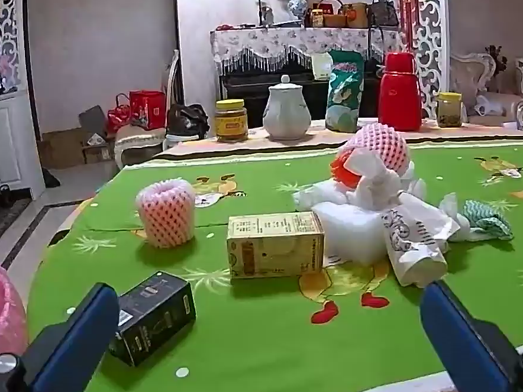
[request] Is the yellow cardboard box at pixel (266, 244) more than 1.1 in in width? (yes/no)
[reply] Yes
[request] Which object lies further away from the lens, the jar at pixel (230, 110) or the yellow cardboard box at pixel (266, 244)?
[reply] The jar
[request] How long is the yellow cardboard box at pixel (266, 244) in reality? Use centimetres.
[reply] 9.6 cm
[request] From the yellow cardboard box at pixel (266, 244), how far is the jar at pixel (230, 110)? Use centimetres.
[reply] 65.8 cm
